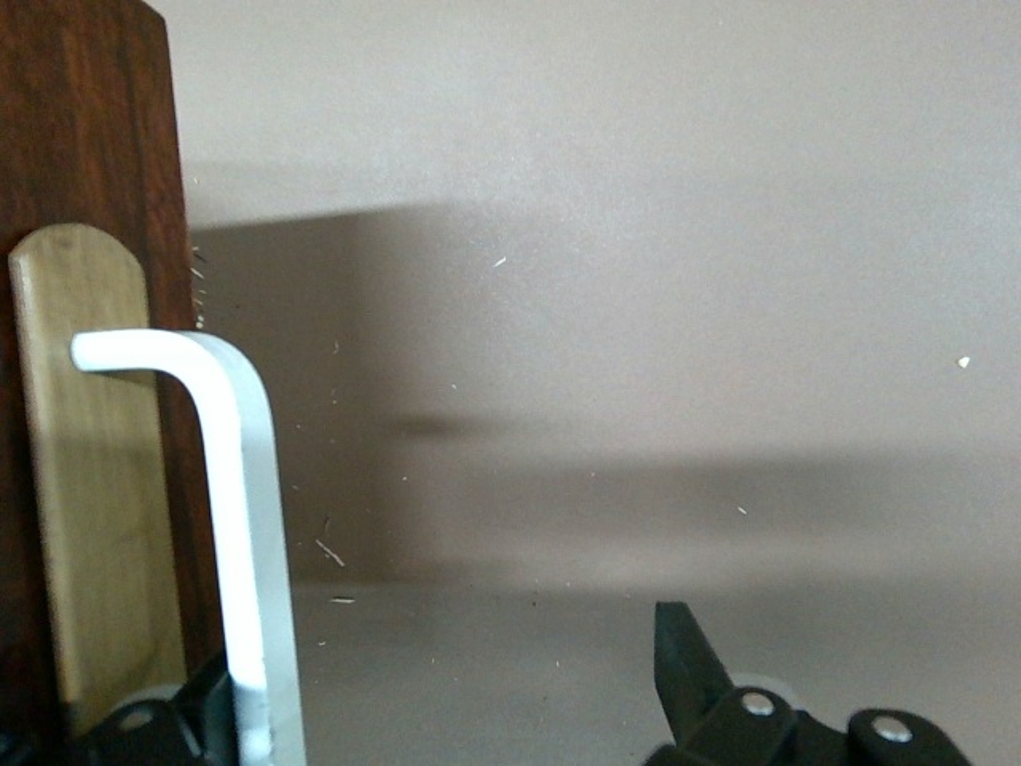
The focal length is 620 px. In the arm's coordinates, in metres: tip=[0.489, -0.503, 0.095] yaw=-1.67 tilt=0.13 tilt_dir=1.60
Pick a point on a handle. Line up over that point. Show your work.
Handle: at (243, 527)
Where the gripper would land: (523, 507)
Gap right in the picture ≈ -0.030 m
Gap up in the picture ≈ 0.045 m (measured parallel to the ground, though from here the point appears below the landing spot)
Picture right, in the arm's axes = (cos(yaw), sin(yaw)) = (cos(-1.67), sin(-1.67)) = (-0.099, -0.995)
Picture up, in the arm's axes = (-sin(yaw), cos(yaw)) = (0.995, -0.099)
Move = gap right × picture right + gap up × picture up = -0.030 × (-0.099, -0.995) + 0.045 × (0.995, -0.099) = (0.048, 0.025) m
Goal = tip + move = (0.489, -0.503) + (0.048, 0.025) = (0.537, -0.478) m
Length of the move = √(0.048² + 0.025²) = 0.054 m
Lined up before moving (within 0.02 m)? 0.054 ≥ 0.02, so no
